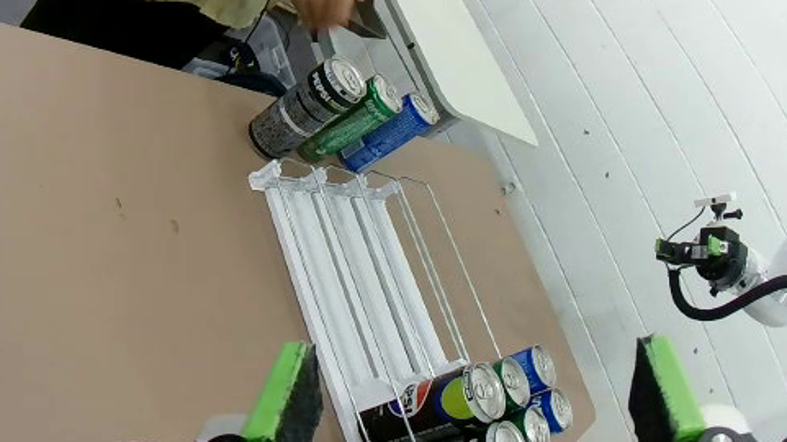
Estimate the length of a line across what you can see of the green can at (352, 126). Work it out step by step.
Real span ≈ 13.3 cm
Edge pixels: (316, 161), (394, 87)
Span in pixels = sqrt((394 - 316)^2 + (161 - 87)^2) = 108 px
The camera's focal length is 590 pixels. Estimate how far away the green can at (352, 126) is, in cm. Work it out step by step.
Distance = focal length * real span / span in pixels = 590 * 13.3 / 108 = 72.7 cm
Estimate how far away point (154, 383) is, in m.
0.413
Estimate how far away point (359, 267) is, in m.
0.684
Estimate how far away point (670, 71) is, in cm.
188.7
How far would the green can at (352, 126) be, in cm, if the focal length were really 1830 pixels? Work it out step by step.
Distance = focal length * real span / span in pixels = 1830 * 13.3 / 108 = 225.4 cm
